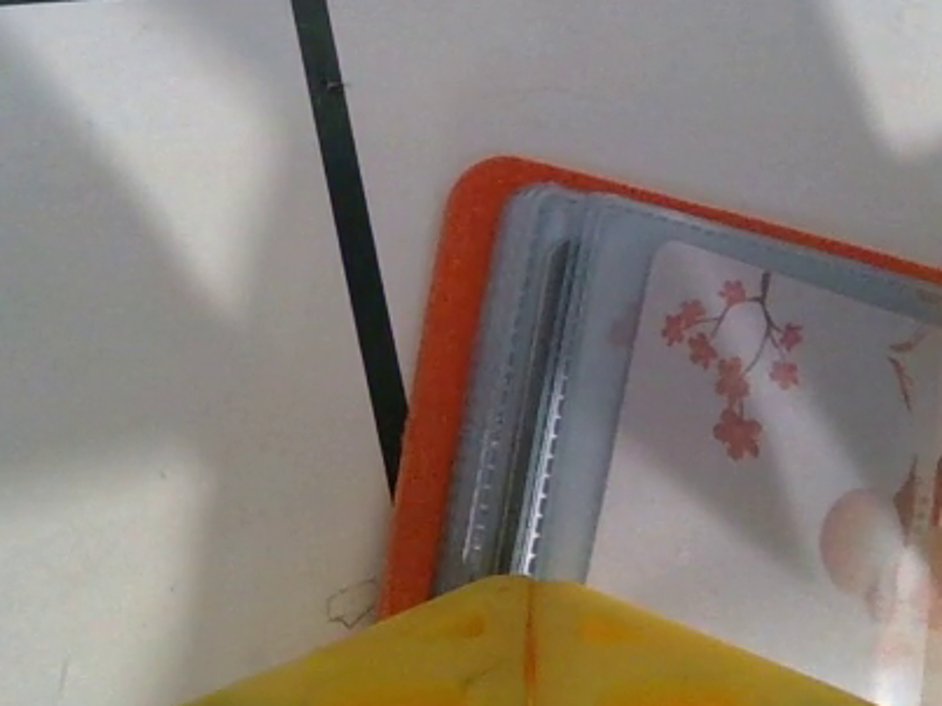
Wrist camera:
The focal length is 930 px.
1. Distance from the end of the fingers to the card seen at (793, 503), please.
3.6 cm
